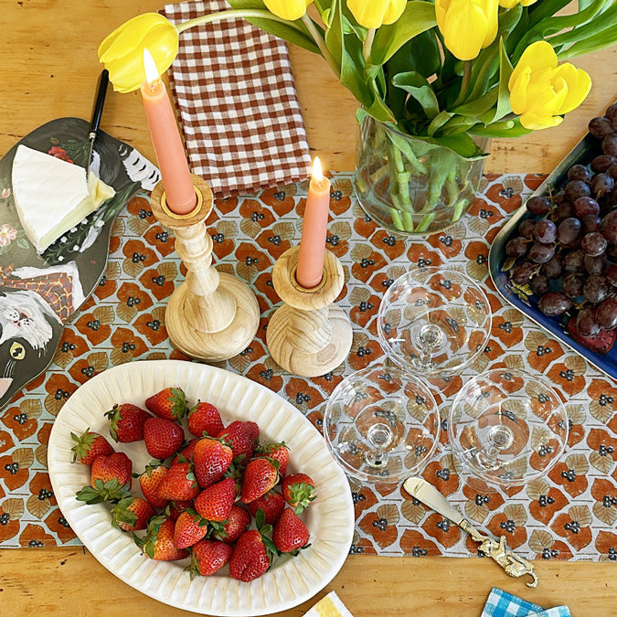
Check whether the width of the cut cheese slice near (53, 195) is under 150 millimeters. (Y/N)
Y
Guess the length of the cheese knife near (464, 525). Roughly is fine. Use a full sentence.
Lengthwise, the cheese knife near (464, 525) comes in at around 145 millimeters.
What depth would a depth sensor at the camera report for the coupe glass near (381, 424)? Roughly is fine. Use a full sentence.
Relative to the camera, the coupe glass near (381, 424) sits at a depth of 991 millimeters.
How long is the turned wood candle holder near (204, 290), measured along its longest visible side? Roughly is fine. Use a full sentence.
The true length of the turned wood candle holder near (204, 290), not its pixel size, is 171 millimeters.
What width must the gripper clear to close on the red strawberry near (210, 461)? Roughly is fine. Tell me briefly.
Width-wise, the red strawberry near (210, 461) comes in at 32 millimeters.
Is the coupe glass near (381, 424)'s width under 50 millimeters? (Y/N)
N
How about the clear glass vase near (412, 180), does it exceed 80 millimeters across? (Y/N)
Y
